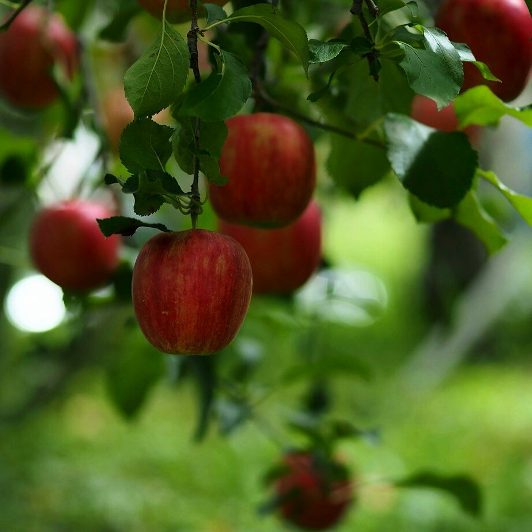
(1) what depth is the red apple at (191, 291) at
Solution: Roughly 68.0 cm
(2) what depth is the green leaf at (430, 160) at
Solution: Roughly 76.8 cm
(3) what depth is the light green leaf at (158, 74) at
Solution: Roughly 66.9 cm
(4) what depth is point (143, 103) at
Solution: Roughly 67.2 cm
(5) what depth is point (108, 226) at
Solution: Roughly 66.1 cm
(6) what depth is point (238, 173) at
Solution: Roughly 85.5 cm
